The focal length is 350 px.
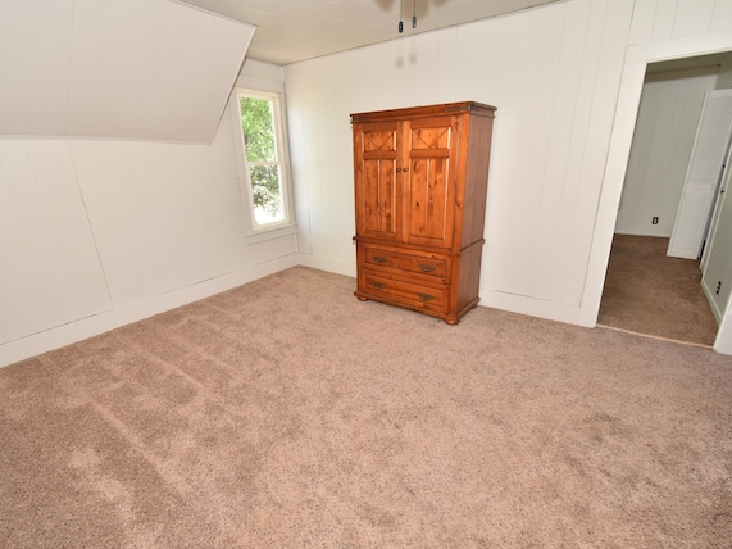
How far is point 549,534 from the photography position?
52.3 inches

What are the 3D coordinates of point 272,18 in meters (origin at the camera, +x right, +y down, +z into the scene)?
(-0.70, -1.91, 2.60)

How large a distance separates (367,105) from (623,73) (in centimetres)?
209

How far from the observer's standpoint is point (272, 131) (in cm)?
411

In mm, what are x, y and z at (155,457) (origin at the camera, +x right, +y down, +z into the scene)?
(-1021, 886, 1678)

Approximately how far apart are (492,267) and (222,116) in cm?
301

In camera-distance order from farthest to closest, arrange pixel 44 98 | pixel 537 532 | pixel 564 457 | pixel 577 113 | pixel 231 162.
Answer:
1. pixel 231 162
2. pixel 577 113
3. pixel 44 98
4. pixel 564 457
5. pixel 537 532

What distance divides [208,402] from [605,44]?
347cm

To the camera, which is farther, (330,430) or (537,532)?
(330,430)

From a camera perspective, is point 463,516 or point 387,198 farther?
point 387,198

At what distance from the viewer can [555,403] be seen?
6.63 feet

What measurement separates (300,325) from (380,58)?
102 inches

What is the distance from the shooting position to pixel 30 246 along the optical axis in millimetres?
2467

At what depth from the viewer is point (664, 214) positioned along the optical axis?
18.3ft

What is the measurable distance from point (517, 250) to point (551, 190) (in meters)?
0.55

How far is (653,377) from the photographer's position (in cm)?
223

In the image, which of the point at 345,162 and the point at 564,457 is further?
the point at 345,162

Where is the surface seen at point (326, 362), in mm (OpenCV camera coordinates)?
(-280, 611, 2434)

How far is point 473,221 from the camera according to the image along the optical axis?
115 inches

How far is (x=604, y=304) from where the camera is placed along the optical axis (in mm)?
3238

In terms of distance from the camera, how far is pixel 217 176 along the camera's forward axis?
355cm

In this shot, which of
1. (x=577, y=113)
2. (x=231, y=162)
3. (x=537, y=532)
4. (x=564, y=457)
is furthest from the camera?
(x=231, y=162)

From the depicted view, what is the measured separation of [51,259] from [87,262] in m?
0.22
